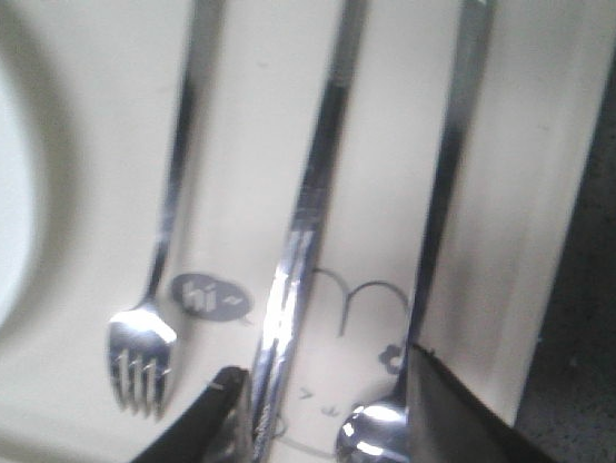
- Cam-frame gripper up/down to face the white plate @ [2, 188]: Up
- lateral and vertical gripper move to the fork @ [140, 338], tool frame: Left: 0.07 metres, down: 0.03 metres
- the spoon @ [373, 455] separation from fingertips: 0.09 metres
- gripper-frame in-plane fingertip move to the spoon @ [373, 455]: Right: 0.02 metres, down: 0.07 metres
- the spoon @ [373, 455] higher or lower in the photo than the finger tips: Lower
